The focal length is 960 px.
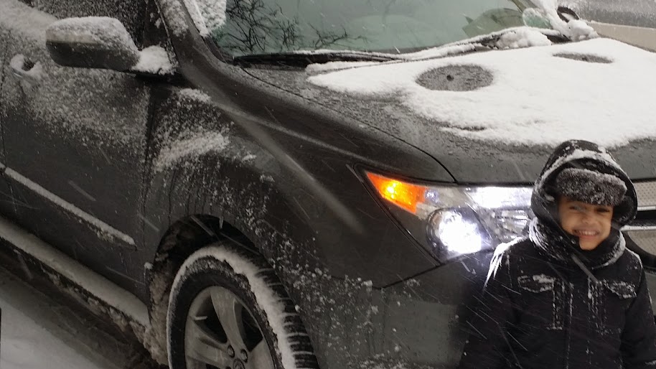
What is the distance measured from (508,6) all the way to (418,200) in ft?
5.96

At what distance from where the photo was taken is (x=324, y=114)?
2.72 metres

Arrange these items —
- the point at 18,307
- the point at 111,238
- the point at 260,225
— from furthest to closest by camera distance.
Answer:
the point at 18,307 → the point at 111,238 → the point at 260,225

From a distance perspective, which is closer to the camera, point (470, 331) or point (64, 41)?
point (470, 331)

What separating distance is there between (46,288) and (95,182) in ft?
4.36

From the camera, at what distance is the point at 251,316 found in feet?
9.33

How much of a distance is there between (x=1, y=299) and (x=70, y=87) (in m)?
1.31

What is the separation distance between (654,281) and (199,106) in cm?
147

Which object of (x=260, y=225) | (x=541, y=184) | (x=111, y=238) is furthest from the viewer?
(x=111, y=238)

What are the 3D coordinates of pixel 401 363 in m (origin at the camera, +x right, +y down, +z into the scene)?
(0.19, 0.47, 2.49)

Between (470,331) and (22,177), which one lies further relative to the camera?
(22,177)

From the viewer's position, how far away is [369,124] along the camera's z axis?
8.70 feet

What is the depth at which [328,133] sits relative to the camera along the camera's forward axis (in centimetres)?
267

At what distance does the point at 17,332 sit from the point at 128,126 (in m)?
1.25

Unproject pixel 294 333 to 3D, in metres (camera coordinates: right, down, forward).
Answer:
(-0.09, 0.41, 2.68)

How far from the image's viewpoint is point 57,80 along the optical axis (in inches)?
145

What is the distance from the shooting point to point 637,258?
237 cm

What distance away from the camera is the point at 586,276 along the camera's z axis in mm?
2328

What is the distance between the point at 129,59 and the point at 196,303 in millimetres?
819

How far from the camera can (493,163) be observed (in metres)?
2.52

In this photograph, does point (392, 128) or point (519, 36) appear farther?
point (519, 36)

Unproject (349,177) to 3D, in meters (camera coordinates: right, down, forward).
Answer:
(0.06, -0.02, 2.57)

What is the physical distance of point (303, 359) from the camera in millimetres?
2674
